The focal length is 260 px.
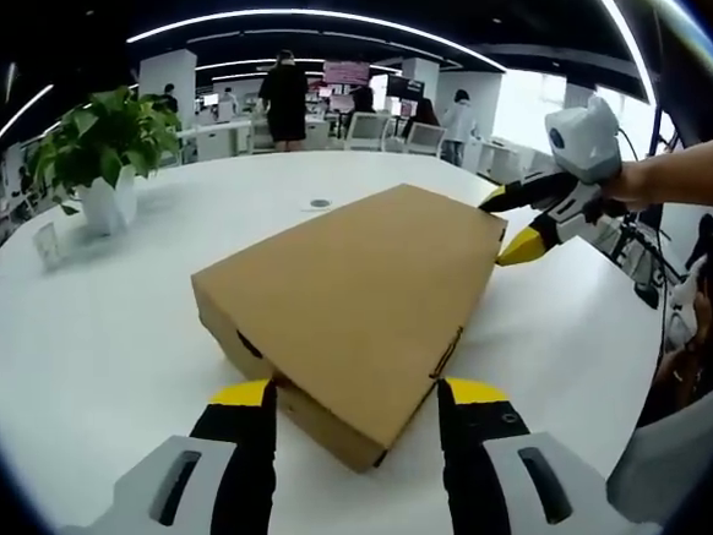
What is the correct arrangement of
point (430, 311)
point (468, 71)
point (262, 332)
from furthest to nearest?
1. point (468, 71)
2. point (430, 311)
3. point (262, 332)

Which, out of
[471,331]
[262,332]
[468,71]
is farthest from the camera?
[468,71]

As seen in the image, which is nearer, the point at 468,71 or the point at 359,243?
the point at 359,243

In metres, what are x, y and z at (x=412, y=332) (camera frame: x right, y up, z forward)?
(0.028, -0.032, 0.124)

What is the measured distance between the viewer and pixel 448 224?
226 millimetres

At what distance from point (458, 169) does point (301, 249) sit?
0.996 metres

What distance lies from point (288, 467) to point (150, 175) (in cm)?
108.6

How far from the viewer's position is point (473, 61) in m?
4.081

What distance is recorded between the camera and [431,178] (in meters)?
0.761

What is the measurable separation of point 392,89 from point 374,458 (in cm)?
409.8

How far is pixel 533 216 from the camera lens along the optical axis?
1.980 ft

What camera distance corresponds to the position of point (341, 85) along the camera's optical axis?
284.8cm

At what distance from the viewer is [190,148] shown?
2.473m

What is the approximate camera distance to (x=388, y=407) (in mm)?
93

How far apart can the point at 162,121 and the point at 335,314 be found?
0.556 metres

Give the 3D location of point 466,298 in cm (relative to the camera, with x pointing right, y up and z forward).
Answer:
(6.6, -1.8, 14.6)

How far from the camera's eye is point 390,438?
0.269 feet

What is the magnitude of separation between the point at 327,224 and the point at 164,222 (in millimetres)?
413

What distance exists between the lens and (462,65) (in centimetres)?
452.9

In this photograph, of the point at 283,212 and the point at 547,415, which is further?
the point at 283,212

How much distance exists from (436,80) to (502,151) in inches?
122.96

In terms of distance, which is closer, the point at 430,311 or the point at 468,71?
the point at 430,311

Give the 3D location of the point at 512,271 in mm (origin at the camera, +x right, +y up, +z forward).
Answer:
(245, -6, 355)
